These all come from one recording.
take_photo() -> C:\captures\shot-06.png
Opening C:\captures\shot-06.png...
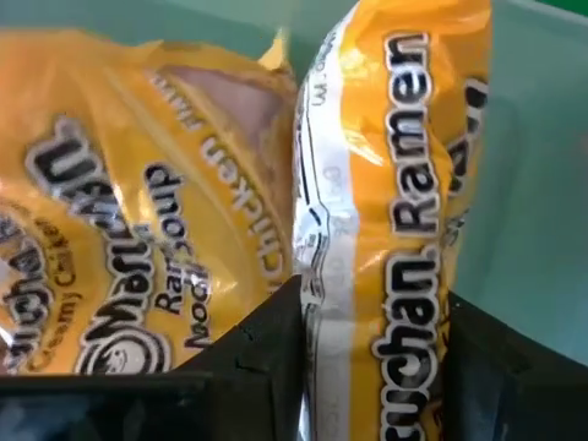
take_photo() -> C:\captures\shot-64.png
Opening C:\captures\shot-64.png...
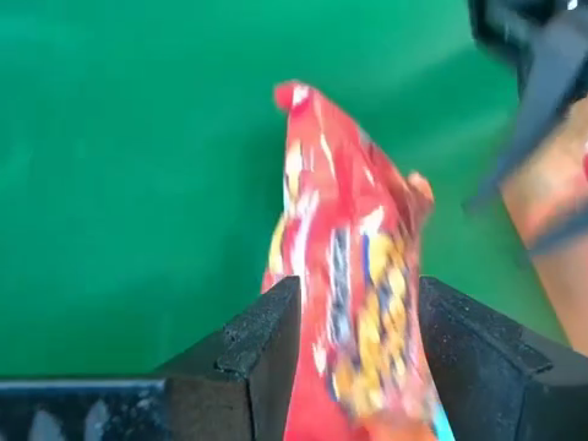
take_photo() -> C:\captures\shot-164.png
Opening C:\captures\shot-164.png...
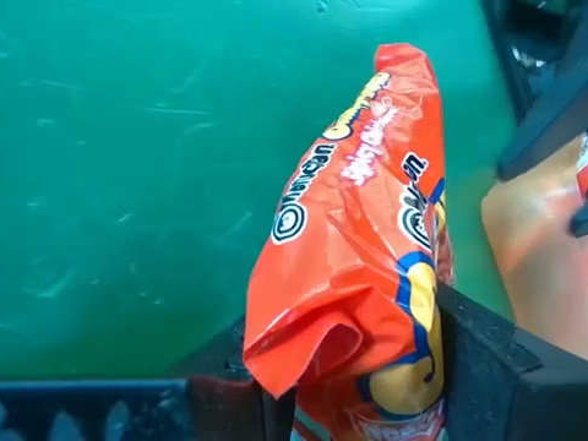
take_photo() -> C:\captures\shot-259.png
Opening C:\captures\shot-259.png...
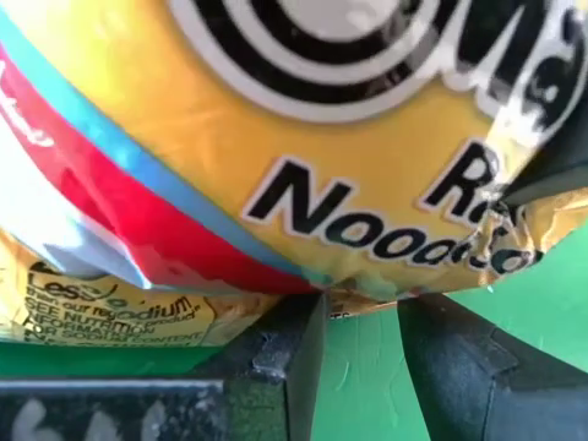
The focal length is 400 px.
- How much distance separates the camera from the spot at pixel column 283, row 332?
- about 0.072 m
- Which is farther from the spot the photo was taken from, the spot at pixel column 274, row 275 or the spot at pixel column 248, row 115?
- the spot at pixel column 274, row 275
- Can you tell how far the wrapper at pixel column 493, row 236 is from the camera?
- about 0.067 m
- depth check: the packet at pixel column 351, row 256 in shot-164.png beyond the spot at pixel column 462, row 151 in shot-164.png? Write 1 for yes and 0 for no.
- 0
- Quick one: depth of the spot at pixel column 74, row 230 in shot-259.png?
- about 0.066 m
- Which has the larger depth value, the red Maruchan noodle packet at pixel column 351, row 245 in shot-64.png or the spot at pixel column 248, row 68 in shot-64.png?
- the spot at pixel column 248, row 68 in shot-64.png
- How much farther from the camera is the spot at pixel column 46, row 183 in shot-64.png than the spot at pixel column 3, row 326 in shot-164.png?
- 0.058 m
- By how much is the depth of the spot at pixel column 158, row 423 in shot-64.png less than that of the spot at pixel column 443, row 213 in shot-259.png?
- 0.023 m
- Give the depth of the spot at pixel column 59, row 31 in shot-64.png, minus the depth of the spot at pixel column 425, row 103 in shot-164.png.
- 0.045 m
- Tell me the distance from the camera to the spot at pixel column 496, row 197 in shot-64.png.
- about 0.320 m
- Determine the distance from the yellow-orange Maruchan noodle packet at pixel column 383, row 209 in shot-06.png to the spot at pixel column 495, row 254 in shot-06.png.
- about 0.126 m
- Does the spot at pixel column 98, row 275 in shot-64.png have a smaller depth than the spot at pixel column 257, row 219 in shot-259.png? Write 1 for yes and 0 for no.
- 0
